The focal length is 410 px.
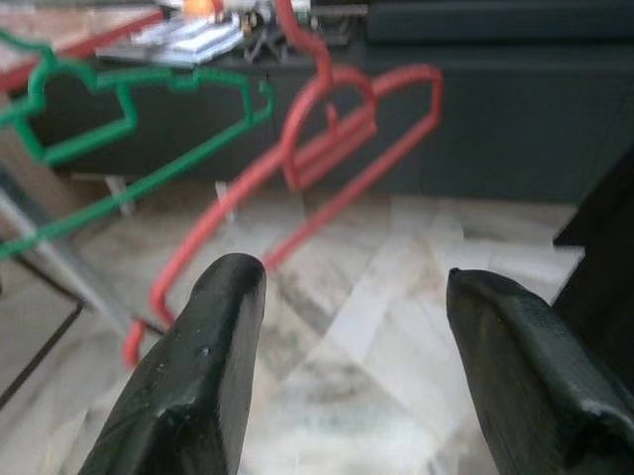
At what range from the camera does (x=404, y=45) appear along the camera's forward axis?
0.93 m

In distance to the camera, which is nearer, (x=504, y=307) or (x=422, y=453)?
(x=504, y=307)

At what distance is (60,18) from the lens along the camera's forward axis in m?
0.59

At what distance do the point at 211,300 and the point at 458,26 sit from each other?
3.279 feet

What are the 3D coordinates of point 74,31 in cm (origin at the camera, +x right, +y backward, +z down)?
(-31.2, -51.7, -26.2)

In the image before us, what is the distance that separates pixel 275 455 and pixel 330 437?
115mm

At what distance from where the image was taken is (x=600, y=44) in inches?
33.91

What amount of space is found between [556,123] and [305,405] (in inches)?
31.96

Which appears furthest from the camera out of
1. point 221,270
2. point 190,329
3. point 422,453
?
point 422,453

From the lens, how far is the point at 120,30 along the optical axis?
61.0 centimetres

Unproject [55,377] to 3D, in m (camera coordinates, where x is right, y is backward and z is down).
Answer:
(-0.633, -0.971, 0.343)

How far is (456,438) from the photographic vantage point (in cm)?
80.7

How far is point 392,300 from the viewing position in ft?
3.53

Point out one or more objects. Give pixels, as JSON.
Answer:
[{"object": "red hanger", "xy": [337, 128]}]

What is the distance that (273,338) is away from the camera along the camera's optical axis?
1.02 meters

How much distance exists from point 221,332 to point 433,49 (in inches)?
37.83

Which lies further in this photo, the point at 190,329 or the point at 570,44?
the point at 570,44

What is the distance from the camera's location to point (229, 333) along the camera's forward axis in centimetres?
6.6
